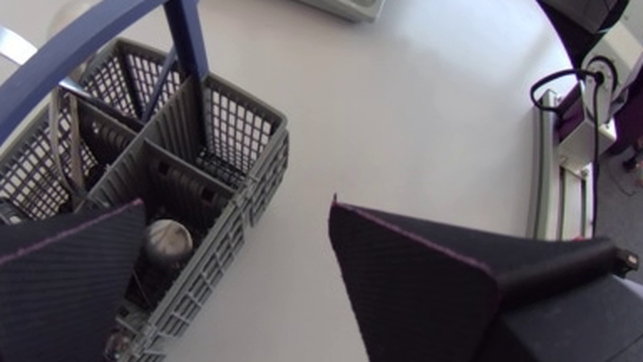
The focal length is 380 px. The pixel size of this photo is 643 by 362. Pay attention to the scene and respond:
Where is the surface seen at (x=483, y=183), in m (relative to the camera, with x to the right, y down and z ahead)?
(0.180, 0.009, 0.397)

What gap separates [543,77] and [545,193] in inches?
9.12

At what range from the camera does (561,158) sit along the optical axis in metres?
0.39

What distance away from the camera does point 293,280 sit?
315 millimetres

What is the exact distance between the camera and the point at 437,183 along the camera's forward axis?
0.39m

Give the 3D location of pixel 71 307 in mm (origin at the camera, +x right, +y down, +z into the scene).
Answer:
(-47, 27, 60)

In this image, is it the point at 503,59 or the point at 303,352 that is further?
the point at 503,59

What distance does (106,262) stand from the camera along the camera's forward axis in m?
0.08

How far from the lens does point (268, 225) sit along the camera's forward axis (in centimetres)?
33.0

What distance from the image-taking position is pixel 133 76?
26.8cm

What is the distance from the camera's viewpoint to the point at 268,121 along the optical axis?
0.25 meters

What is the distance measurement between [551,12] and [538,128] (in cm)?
214.8

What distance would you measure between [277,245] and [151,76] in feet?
0.58

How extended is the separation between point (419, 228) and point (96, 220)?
7.0 centimetres

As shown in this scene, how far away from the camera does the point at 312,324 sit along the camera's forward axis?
30.2 centimetres

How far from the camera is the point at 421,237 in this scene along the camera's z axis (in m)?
0.07

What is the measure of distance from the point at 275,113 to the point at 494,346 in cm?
21.0

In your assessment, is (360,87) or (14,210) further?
(360,87)

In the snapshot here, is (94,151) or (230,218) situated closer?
(230,218)

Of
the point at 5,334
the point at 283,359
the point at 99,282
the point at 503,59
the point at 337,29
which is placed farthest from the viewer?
the point at 503,59

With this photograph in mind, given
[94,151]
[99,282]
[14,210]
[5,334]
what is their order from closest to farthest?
[5,334] → [99,282] → [14,210] → [94,151]

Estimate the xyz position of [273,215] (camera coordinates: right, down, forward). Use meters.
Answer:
(-0.041, 0.031, 0.335)

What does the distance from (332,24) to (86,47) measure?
0.38 metres
